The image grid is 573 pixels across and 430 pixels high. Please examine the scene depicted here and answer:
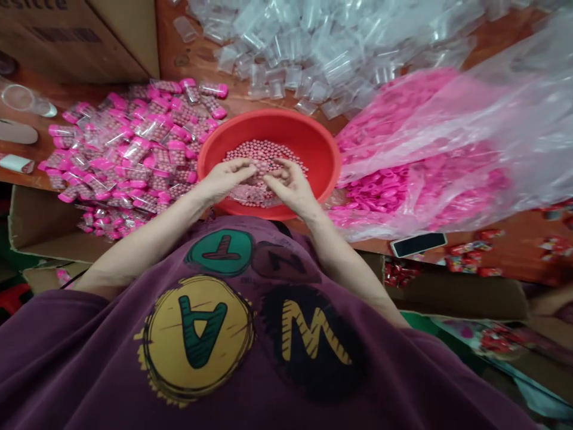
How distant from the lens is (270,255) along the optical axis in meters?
0.258

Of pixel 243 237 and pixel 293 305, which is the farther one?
pixel 243 237

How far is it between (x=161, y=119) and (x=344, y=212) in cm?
56.8

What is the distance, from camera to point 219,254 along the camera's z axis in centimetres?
19.5

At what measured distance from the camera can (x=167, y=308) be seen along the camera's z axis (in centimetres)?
12.5

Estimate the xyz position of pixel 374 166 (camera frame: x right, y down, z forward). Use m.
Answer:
(0.196, -0.151, 0.500)

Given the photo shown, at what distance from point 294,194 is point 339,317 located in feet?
0.738

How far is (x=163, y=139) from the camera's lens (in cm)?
36.9

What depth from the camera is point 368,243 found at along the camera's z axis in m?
0.701

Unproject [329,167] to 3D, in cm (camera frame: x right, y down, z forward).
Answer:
(9.7, -15.2, 48.7)

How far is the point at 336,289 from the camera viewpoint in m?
0.230

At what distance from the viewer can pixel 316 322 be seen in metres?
0.172

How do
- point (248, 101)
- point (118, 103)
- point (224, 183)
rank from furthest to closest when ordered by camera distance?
point (248, 101)
point (118, 103)
point (224, 183)

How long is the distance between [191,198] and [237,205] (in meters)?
0.213

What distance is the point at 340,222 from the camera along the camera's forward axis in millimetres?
637

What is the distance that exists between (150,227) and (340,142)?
0.505 metres

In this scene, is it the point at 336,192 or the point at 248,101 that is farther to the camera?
the point at 336,192

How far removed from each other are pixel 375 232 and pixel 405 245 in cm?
203.1

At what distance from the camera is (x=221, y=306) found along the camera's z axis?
0.512ft

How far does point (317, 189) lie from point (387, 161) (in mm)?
164

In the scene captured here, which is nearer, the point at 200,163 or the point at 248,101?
the point at 200,163

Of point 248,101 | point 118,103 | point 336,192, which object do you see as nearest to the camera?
point 118,103

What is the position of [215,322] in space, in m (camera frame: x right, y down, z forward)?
(-0.055, 0.112, 0.141)
